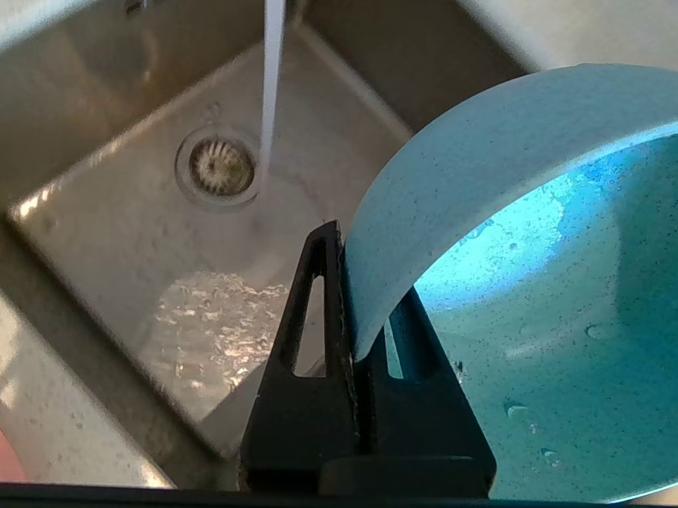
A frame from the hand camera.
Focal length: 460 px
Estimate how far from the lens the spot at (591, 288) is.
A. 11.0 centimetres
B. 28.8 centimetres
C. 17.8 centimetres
C
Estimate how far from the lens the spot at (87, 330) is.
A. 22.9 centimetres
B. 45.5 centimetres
B
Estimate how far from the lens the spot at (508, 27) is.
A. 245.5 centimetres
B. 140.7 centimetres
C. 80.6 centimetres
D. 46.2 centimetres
D
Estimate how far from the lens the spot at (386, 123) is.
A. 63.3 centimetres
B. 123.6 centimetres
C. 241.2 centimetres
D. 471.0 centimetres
A
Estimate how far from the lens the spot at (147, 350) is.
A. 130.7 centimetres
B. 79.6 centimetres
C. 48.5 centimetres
C
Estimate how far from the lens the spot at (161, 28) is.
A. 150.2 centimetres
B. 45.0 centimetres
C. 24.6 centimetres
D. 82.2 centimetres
B
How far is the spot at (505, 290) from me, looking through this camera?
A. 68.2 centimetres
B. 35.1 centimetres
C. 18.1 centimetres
C
